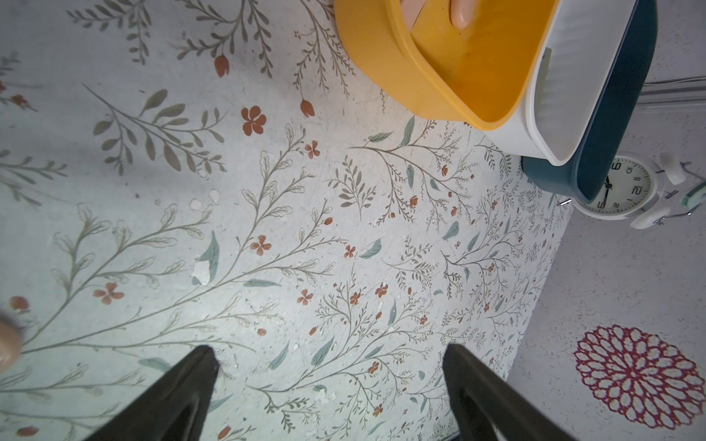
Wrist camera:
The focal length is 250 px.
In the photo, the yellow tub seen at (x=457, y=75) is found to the right of the gripper.
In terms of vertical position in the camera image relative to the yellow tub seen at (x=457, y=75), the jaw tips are further down.
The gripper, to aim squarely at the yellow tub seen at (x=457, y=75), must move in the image up.
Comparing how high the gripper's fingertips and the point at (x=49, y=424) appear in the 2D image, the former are higher.
